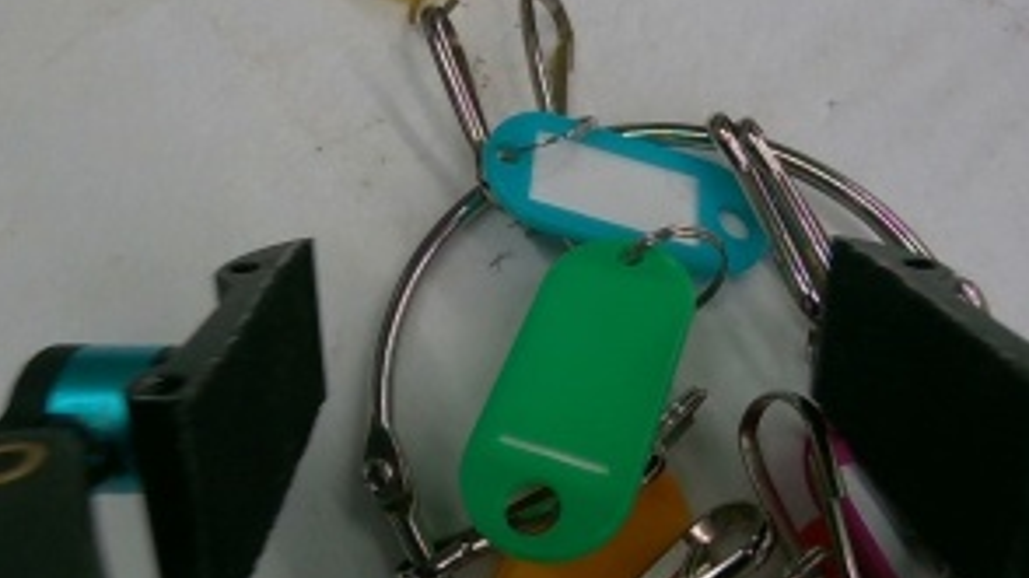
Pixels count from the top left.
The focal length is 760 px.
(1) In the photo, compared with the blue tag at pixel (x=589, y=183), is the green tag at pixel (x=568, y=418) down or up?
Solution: Down
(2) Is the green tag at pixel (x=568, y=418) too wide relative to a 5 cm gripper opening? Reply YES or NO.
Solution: NO
